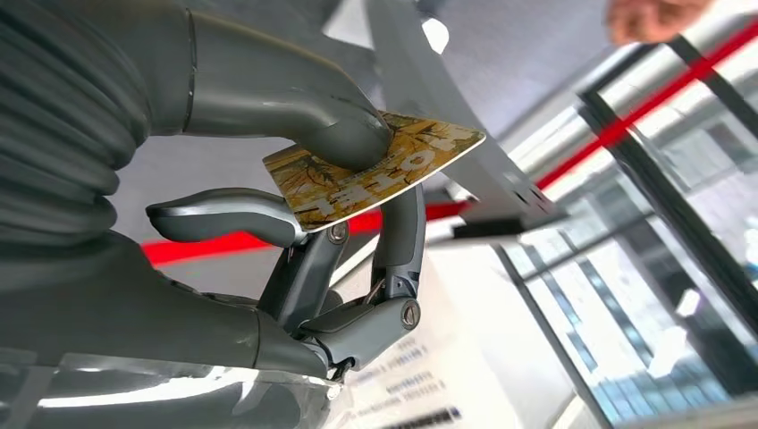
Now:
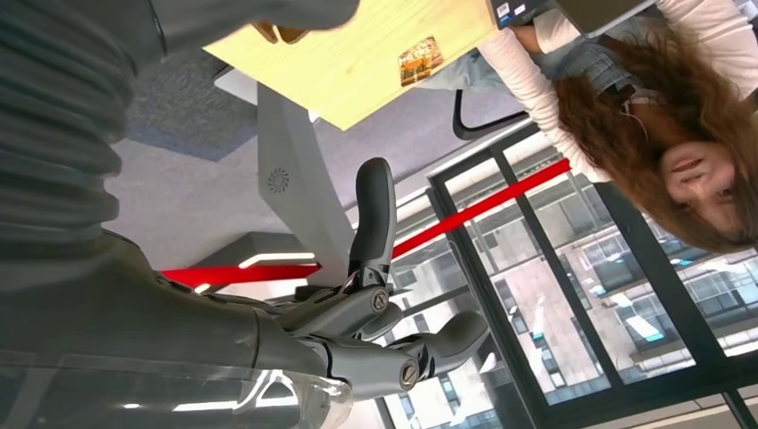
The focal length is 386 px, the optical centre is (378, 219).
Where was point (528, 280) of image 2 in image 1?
[748, 190]
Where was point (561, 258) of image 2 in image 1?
out of view
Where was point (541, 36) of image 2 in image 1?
out of view
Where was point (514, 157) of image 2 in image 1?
[701, 35]
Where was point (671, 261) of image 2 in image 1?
out of view
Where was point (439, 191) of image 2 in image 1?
[595, 108]
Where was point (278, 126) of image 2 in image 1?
[398, 55]
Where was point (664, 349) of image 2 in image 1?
out of view
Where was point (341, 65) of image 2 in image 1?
out of view
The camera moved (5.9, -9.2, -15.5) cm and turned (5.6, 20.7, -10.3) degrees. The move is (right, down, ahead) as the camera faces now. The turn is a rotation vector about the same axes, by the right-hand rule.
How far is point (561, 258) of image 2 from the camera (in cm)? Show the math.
Match in image 1: out of view, so can't triangulate
Depth ≈ 342.1 cm
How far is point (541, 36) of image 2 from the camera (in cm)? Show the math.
Match in image 1: out of view, so can't triangulate
Depth ≈ 79.1 cm
